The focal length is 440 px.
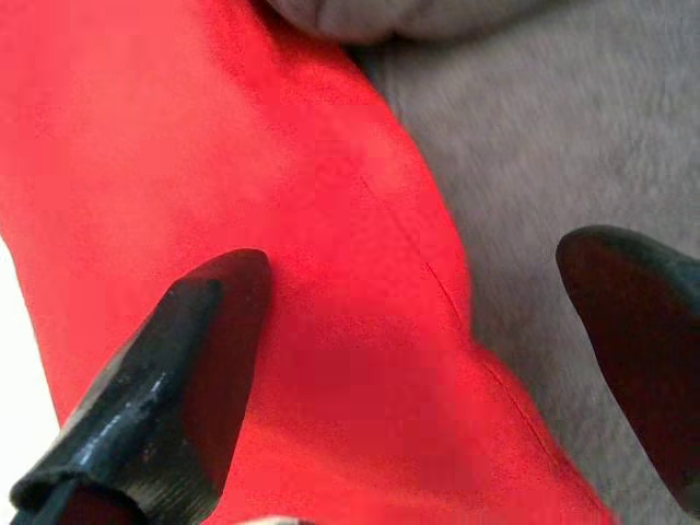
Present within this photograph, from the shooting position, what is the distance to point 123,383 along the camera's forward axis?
0.191 ft

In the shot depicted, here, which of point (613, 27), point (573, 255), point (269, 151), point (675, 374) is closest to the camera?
point (675, 374)

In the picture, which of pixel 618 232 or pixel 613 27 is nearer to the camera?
pixel 618 232

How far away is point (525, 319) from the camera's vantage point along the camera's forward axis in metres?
0.123

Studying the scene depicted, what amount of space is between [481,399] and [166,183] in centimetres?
10.2

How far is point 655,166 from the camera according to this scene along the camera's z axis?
0.421ft

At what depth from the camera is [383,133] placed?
0.425ft

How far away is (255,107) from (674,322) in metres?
0.106

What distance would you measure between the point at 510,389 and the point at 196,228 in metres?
0.092

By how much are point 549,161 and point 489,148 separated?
0.063 feet

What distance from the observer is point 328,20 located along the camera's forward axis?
0.395 ft

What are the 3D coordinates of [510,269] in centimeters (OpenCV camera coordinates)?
(4.8, 0.3, 13.2)

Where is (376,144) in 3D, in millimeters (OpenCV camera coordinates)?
(8, -33, 126)

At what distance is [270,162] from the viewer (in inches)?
4.53

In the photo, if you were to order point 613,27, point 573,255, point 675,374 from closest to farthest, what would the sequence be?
point 675,374, point 573,255, point 613,27

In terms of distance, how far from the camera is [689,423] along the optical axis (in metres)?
0.069

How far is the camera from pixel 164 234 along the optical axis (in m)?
0.123

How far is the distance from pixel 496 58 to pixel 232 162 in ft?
0.308

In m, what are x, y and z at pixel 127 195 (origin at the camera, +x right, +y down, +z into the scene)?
(-0.066, -0.019, 0.129)

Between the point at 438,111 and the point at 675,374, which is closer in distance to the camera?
the point at 675,374

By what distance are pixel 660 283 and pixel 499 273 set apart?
0.192ft

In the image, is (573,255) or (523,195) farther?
(523,195)

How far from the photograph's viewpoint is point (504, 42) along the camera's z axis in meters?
0.143
